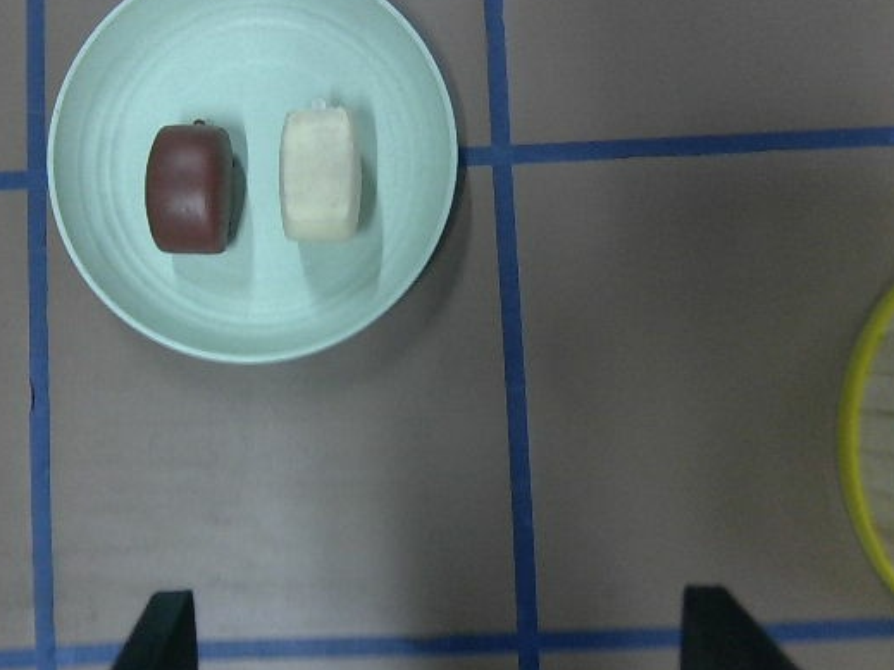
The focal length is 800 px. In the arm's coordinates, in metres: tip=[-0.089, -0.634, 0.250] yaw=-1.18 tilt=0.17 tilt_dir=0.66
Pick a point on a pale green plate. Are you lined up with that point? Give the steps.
Pale green plate: pixel (231, 42)
Spot straight below the gripper: (418, 461)
Error right in the image ≈ -0.092 m
Error up in the image ≈ 0.217 m
Image right, in the arm's axes = (cos(yaw), sin(yaw)) = (cos(-1.18), sin(-1.18)) = (0.381, -0.925)
Image up, in the arm's axes = (-sin(yaw), cos(yaw)) = (0.925, 0.381)
Move = error right · image right + error up · image up = -0.092 · (0.381, -0.925) + 0.217 · (0.925, 0.381) = (0.166, 0.168) m
New position = tip + move = (-0.089, -0.634) + (0.166, 0.168) = (0.077, -0.466) m
Distance to move = √(0.166² + 0.168²) = 0.236 m
Lined up (within 0.02 m)? 0.236 ≥ 0.02, so no
